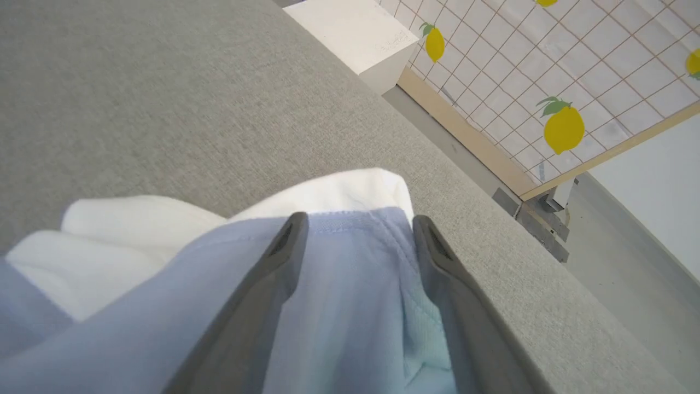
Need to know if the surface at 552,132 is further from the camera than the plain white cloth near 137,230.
Yes

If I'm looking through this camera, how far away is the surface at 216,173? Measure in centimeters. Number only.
14.6

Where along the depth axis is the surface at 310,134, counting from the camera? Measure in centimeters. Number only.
17.7

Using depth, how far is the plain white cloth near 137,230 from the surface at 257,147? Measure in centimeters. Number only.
7.4

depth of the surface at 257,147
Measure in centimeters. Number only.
16.1

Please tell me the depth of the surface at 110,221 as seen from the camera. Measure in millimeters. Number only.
106

